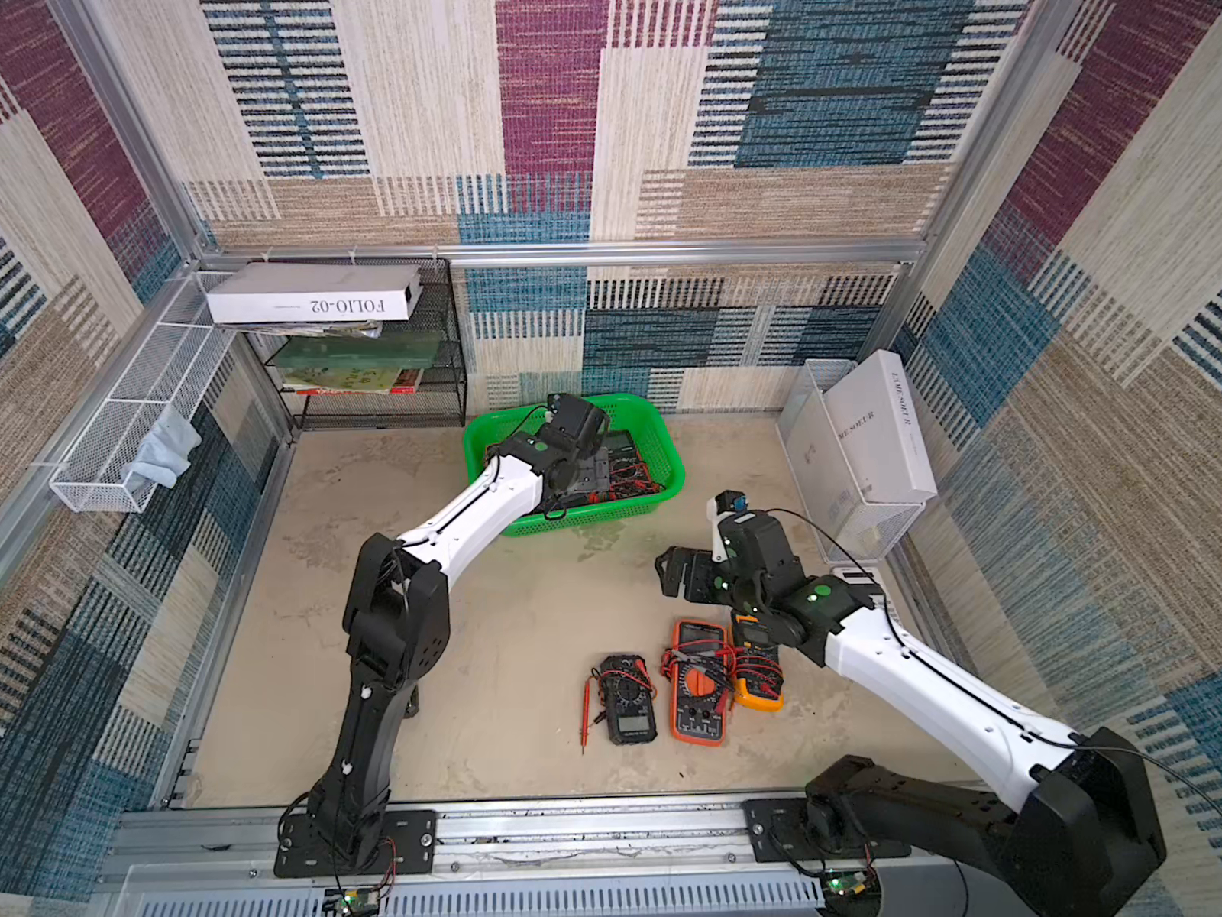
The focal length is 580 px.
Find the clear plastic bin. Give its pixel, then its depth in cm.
(848, 527), 95.0 cm
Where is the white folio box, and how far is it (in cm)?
(247, 288), 84.9 cm
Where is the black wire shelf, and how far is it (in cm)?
(345, 344), 101.5 cm
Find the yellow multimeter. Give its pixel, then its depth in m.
(758, 673), 0.842 m
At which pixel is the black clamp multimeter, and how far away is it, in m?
(626, 680), 0.839 m
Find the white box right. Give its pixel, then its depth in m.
(874, 406), 0.962 m
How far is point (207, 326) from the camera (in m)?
0.817
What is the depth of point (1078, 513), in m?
0.720
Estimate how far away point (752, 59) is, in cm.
76.0
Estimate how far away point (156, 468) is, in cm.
66.8
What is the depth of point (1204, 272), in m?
0.572
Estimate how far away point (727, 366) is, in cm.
118.5
